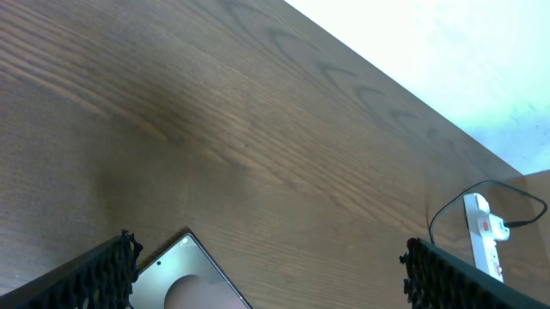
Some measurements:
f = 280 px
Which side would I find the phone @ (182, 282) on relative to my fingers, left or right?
Left.
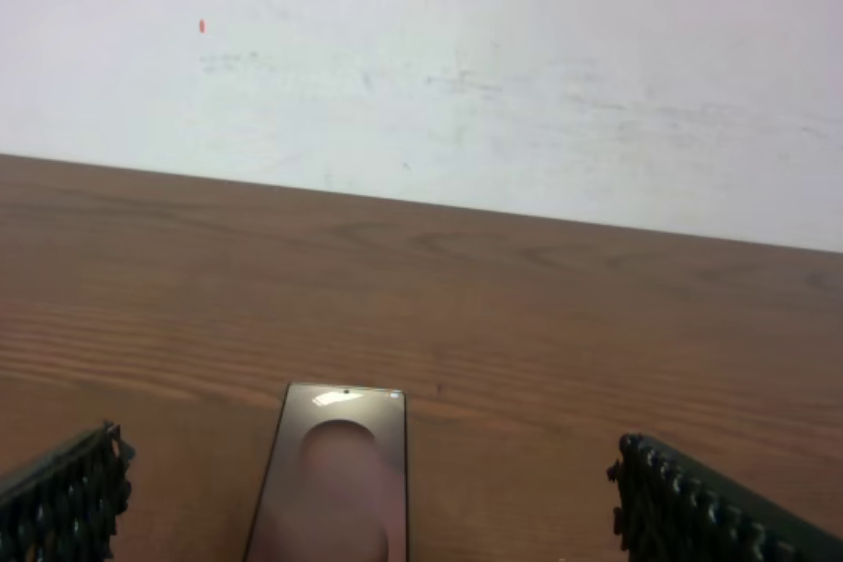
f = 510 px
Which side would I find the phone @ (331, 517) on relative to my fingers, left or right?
Left.
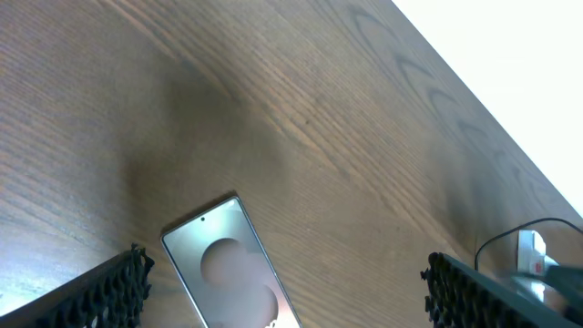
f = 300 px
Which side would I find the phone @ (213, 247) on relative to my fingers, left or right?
Left.
